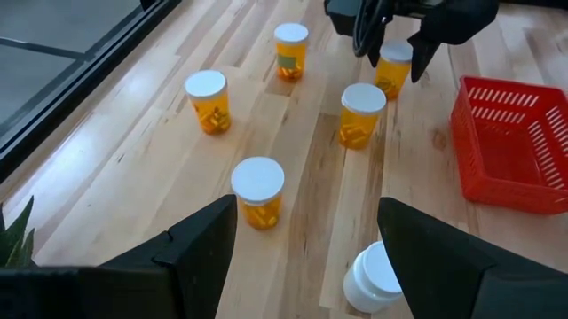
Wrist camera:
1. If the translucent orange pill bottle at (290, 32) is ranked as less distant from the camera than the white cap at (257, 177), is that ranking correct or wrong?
wrong
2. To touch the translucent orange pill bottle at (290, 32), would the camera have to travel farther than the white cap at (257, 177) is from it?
yes
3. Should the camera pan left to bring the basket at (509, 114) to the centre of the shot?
no
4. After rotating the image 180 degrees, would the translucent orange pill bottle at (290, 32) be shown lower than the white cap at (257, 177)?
yes
